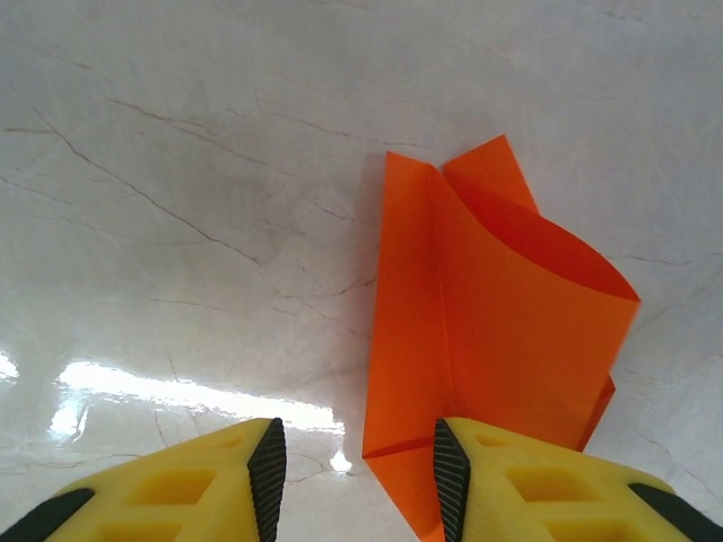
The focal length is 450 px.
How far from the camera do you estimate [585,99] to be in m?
0.15

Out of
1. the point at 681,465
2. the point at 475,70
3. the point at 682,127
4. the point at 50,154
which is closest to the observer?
the point at 50,154

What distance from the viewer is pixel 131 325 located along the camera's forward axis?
12.3cm

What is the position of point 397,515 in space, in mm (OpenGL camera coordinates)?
(16, -92, -167)

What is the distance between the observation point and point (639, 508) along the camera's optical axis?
5.6 cm

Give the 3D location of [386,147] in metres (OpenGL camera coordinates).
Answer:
(0.010, 0.038, -0.134)

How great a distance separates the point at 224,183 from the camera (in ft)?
0.40

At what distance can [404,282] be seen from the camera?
0.14m

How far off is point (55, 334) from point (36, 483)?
45 mm

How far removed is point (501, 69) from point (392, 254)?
0.07 meters

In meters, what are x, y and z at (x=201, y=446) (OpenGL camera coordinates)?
(-0.026, -0.030, -0.075)

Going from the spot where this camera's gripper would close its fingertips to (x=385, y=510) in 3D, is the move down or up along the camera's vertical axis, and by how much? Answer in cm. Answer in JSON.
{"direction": "down", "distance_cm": 5.4}

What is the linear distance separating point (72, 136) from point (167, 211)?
0.092 ft

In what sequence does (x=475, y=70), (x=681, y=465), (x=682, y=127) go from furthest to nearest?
(x=681, y=465) → (x=682, y=127) → (x=475, y=70)

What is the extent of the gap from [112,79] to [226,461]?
0.10 metres

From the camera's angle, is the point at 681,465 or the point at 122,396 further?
the point at 681,465

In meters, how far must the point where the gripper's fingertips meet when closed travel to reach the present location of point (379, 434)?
0.04

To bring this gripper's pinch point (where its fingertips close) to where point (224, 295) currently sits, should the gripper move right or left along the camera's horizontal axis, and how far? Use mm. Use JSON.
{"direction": "left", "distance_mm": 39}

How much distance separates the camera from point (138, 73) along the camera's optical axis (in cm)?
11.0

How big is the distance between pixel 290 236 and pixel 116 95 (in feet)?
0.19

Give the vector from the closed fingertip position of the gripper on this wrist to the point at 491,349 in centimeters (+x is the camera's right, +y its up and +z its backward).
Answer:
(3.6, 1.4, -2.7)

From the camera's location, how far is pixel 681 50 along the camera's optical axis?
0.518 feet

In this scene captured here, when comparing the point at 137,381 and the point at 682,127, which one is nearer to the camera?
the point at 137,381

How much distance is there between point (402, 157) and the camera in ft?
0.44

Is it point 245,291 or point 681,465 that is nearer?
point 245,291

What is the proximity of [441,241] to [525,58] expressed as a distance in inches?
2.58

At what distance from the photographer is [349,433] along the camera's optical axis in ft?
0.50
